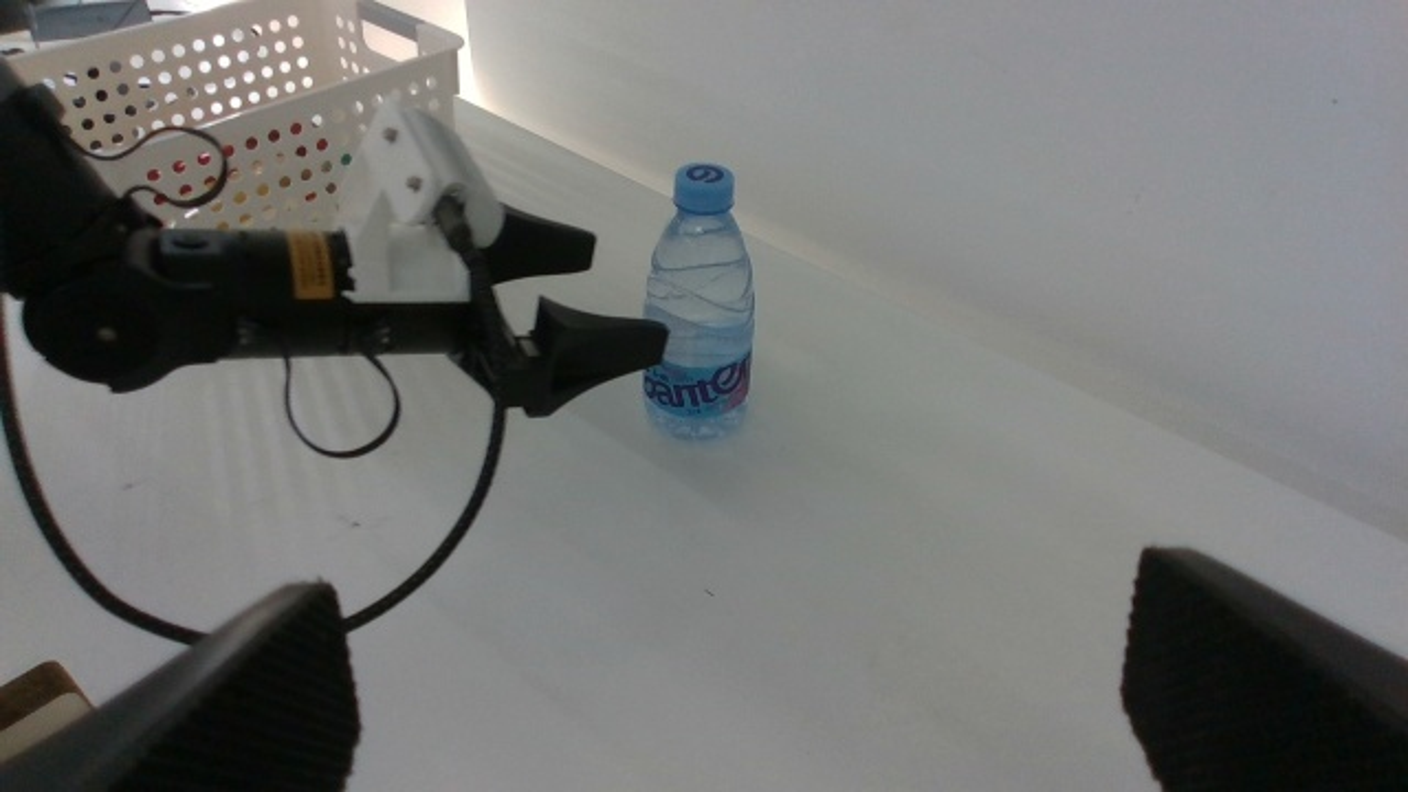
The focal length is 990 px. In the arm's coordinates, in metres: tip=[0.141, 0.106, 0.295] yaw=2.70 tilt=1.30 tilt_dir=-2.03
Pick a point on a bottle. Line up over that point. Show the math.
Bottle: at (700, 267)
Where the gripper would land: below the picture
Offset right in the picture ≈ 0.002 m
Offset up in the picture ≈ 0.405 m
Picture right, in the arm's axes = (cos(yaw), sin(yaw)) = (cos(2.70), sin(2.70)) = (-0.904, 0.427)
Picture up, in the arm's axes = (-sin(yaw), cos(yaw)) = (-0.427, -0.904)
Move = offset right * picture right + offset up * picture up = 0.002 * (-0.904, 0.427) + 0.405 * (-0.427, -0.904) = (-0.175, -0.365) m
Target = tip + move = (0.141, 0.106) + (-0.175, -0.365) = (-0.034, -0.259) m
Length of the move = sqrt((-0.175)^2 + (-0.365)^2) = 0.405 m
Already lined up (within 0.02 m)? 0.405 >= 0.02, so no
